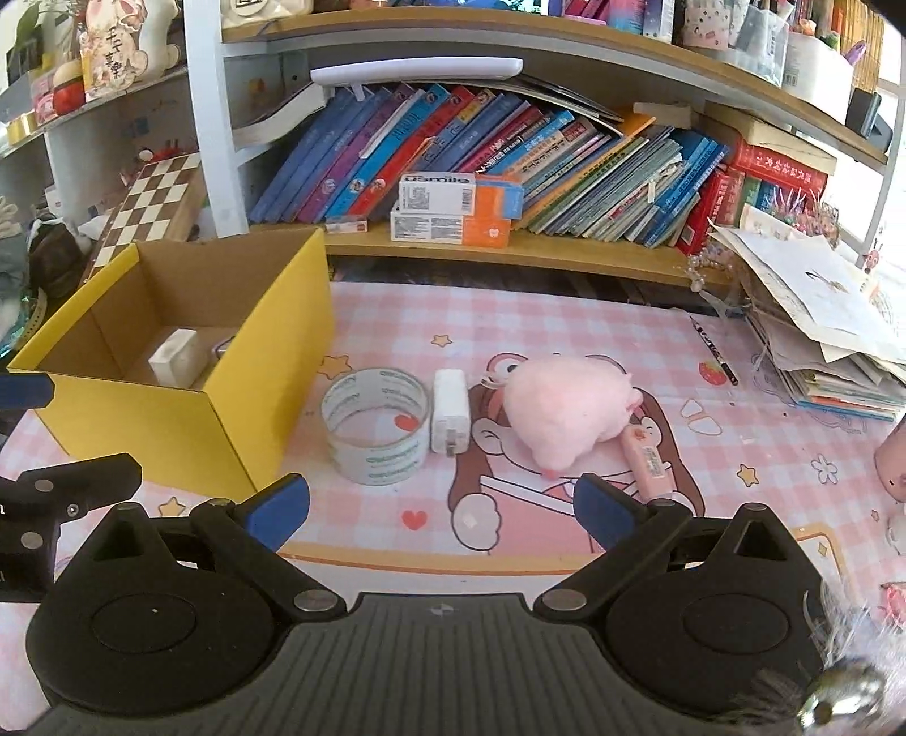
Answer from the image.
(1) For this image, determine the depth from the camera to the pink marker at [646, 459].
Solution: 30.2 centimeters from the camera.
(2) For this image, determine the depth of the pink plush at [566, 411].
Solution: 28.0 centimeters from the camera.
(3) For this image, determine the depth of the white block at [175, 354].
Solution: 34.7 centimeters from the camera.
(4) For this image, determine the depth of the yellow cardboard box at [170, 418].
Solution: 22.2 centimeters from the camera.
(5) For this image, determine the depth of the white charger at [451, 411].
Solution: 30.5 centimeters from the camera.
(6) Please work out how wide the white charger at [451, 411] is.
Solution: Close to 2.7 centimeters.
